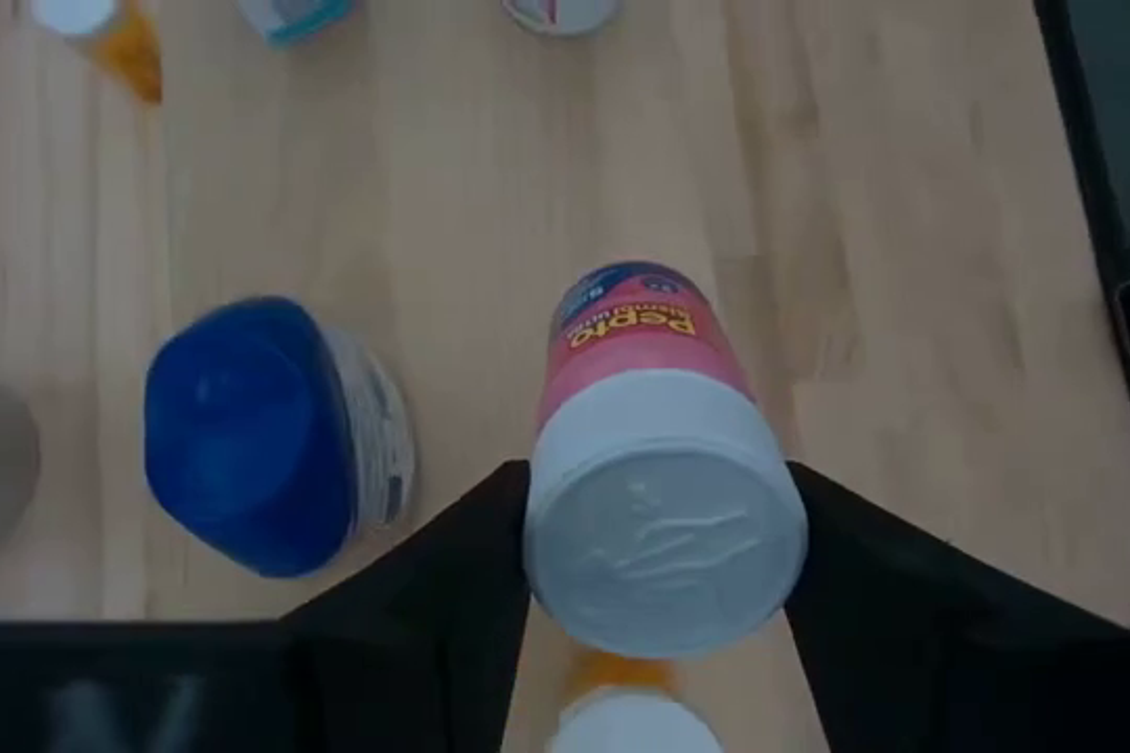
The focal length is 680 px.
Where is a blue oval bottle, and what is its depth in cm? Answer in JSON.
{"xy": [270, 436], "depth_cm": 14.5}
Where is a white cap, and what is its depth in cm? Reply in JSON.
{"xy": [653, 492], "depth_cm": 8.5}
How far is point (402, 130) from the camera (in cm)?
25.1
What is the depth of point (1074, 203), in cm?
40.8
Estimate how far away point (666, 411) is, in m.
0.088
